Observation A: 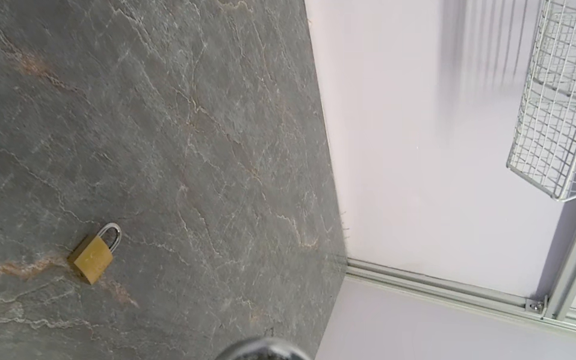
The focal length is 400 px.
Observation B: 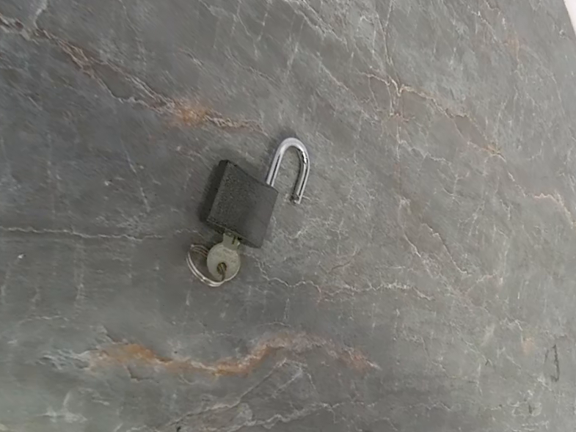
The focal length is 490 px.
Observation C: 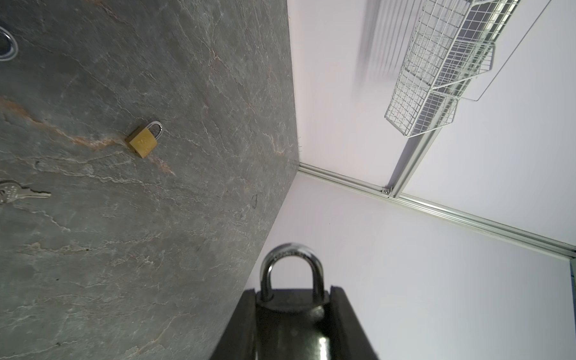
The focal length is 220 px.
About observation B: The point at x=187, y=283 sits twenty-three centimetres from the camera.
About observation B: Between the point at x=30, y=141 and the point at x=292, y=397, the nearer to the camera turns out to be the point at x=30, y=141.
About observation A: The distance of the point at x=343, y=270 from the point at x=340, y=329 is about twelve centimetres.
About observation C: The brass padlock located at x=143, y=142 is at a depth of twenty-four centimetres.
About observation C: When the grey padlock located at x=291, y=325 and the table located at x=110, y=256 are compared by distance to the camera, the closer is the grey padlock.
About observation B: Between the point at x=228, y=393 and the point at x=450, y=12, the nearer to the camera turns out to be the point at x=228, y=393.
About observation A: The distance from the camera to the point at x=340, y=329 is eighty-four centimetres.
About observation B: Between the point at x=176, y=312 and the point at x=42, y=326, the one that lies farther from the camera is the point at x=176, y=312.
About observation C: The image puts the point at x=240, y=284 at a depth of sixty-five centimetres.
